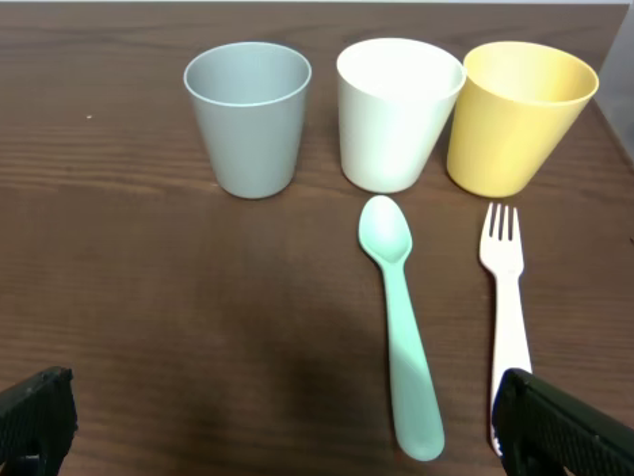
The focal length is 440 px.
Prompt: Which is further off, point (52,73) or point (209,309)?
Response: point (52,73)

Prompt: How far back from the lens is point (379,411) in metres? Digits only.
Response: 0.218

Prompt: Is it point (58,459) or point (44,301) that's closer to the camera?
Response: point (58,459)

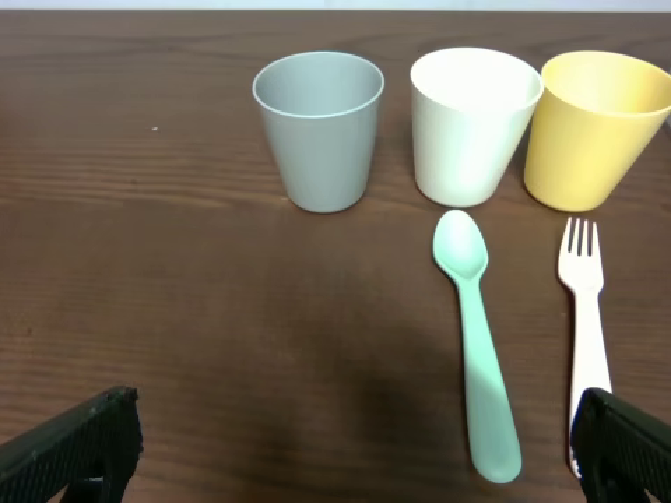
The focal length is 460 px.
Prompt: Which is further off, point (102,270) or point (294,415)?
Response: point (102,270)

Prompt: How far back from the lens is point (213,200) in metres? Digits only.
Response: 0.328

Prompt: Is it point (417,365) or point (175,268) that's closer to the camera?
Response: point (417,365)

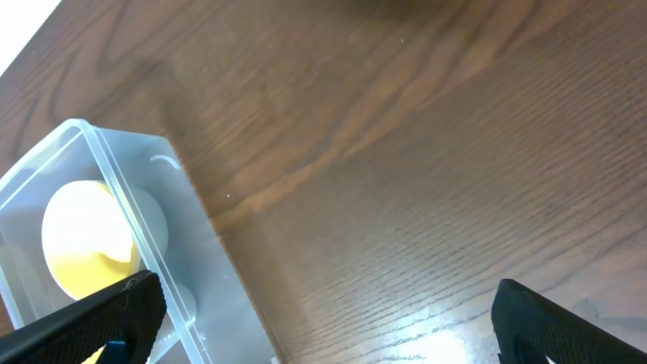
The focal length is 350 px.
Prompt: Which is further off, point (114,72) or point (132,252)?
Response: point (114,72)

Prompt: How far back from the lens is point (249,350) in metres? Digits only.
Response: 0.350

Prompt: Is it point (336,112) or point (224,310) that's closer to the camera?
Response: point (336,112)

